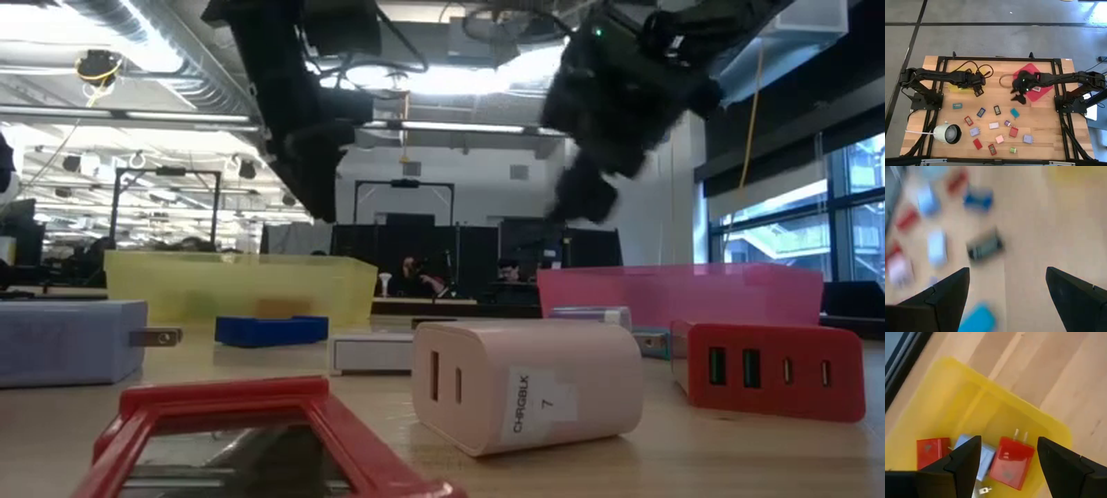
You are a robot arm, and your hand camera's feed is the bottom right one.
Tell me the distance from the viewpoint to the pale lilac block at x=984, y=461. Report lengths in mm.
193 mm

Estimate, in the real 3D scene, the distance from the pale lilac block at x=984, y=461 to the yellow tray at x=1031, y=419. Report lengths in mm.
87 mm

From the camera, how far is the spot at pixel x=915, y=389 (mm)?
276 mm

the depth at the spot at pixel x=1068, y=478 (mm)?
68 mm

